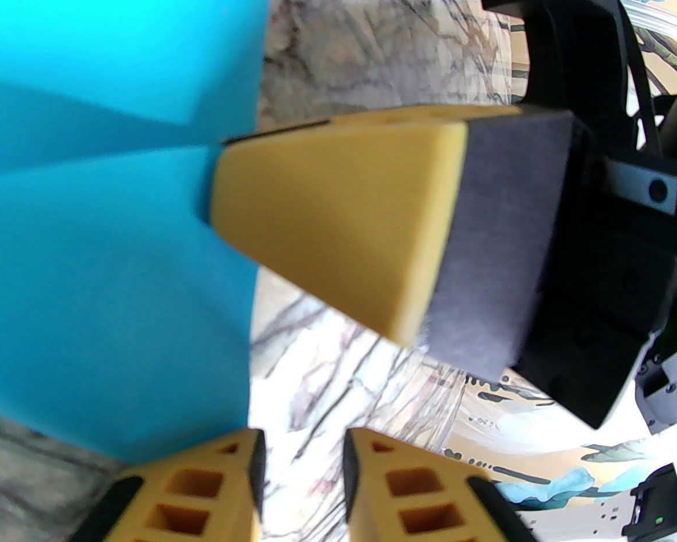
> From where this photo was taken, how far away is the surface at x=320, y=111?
9.8 cm
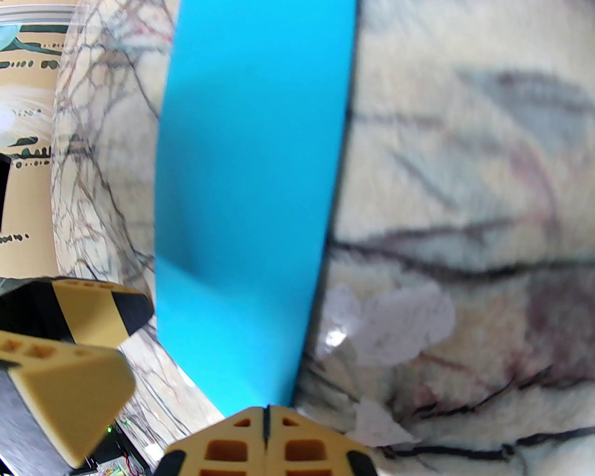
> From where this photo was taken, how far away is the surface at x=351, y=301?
7.8 cm
